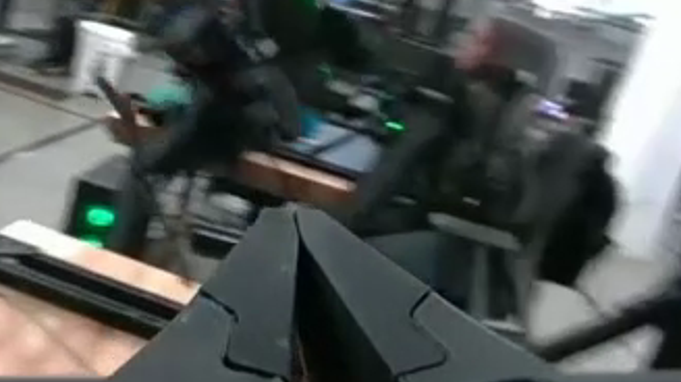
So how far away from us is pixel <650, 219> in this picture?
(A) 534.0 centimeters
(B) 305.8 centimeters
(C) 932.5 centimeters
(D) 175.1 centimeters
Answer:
(A) 534.0 centimeters
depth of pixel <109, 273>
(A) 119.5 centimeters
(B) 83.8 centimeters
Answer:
(B) 83.8 centimeters
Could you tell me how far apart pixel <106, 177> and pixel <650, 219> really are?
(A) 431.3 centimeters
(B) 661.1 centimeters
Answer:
(A) 431.3 centimeters
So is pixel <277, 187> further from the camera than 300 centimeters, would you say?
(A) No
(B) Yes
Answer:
(A) No
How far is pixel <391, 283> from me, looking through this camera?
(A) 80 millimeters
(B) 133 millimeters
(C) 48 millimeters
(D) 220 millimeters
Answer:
(A) 80 millimeters
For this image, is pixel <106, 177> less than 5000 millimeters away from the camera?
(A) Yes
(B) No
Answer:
(A) Yes
